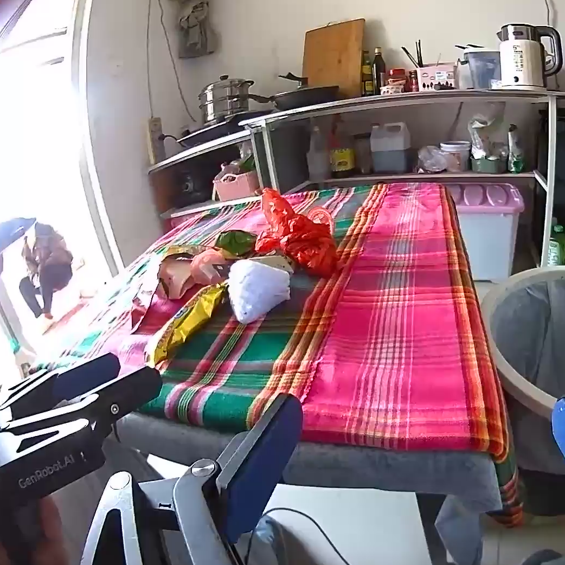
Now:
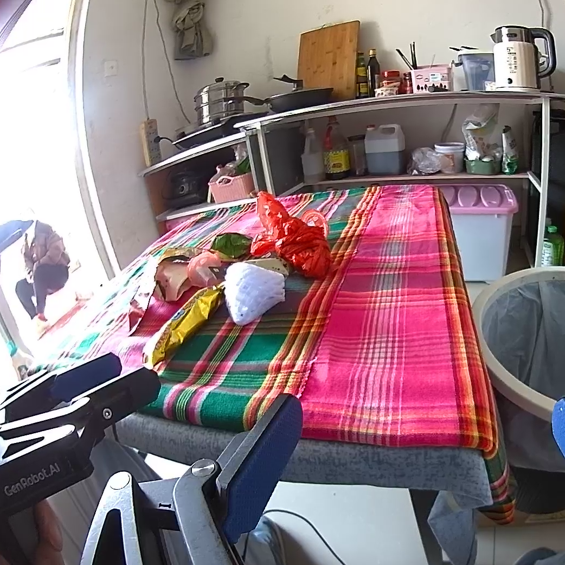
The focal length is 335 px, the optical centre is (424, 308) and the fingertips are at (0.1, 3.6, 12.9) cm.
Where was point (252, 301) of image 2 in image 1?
[257, 299]
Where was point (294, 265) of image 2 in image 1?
[300, 263]
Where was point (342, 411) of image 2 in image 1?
[349, 413]
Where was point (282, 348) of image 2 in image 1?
[287, 347]
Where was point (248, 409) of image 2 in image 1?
[251, 409]
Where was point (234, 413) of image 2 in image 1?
[237, 414]
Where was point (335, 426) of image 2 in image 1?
[341, 428]
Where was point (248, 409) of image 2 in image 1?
[252, 409]
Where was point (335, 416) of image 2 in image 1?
[342, 418]
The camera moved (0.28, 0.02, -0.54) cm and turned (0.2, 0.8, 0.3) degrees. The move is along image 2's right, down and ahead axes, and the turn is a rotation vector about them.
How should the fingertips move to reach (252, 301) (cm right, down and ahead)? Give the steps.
In image 1: (257, 299)
Lens distortion: too large to triangulate
Depth by eye: about 24.8 cm
Right of the camera: about -14.0 cm
Down from the camera: about -0.6 cm
From the fingertips = (right, down, depth) - fingertips = (-14.0, -0.6, 24.8) - (0.1, 3.6, 12.9) = (-14.1, -4.2, 11.9) cm
Between the fingers? no
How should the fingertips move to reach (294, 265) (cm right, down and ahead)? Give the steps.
In image 1: (300, 263)
Lens distortion: small
Without the rotation = (300, 263) rotated by (-0.2, -0.8, -0.3) degrees = (294, 265)
Shift in x = 294 - 294 = 0 px, too small to triangulate
Depth by eye: about 31.4 cm
Right of the camera: about -12.9 cm
Down from the camera: about -4.3 cm
From the fingertips = (right, down, depth) - fingertips = (-12.9, -4.3, 31.4) - (0.1, 3.6, 12.9) = (-13.0, -7.9, 18.5) cm
Between the fingers? no
